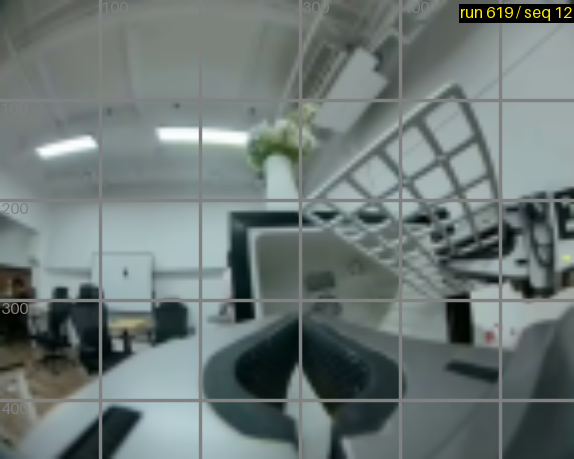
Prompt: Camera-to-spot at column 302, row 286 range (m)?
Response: 0.40 metres

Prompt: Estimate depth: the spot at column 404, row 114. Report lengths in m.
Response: 1.35 metres

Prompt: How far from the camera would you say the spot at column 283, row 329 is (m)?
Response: 0.09 metres

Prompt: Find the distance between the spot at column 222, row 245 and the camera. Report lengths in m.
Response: 2.80 metres

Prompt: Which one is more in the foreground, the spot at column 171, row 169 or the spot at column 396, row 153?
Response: the spot at column 396, row 153

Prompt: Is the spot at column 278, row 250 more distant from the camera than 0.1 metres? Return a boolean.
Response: true

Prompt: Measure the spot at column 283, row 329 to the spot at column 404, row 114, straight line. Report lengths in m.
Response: 2.19 metres

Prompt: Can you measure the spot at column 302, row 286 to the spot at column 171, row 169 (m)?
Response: 3.13 metres

